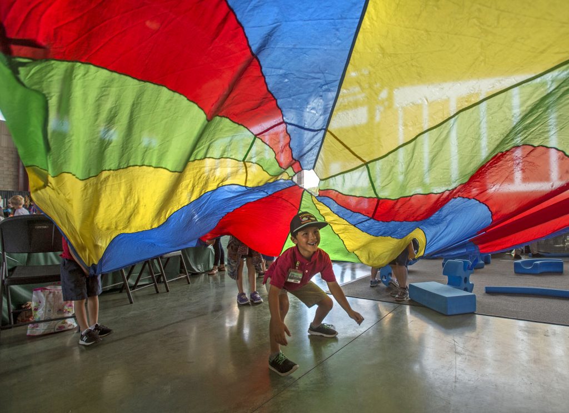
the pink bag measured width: 35 cm
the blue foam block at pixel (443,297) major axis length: 53 cm
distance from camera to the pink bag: 300 cm
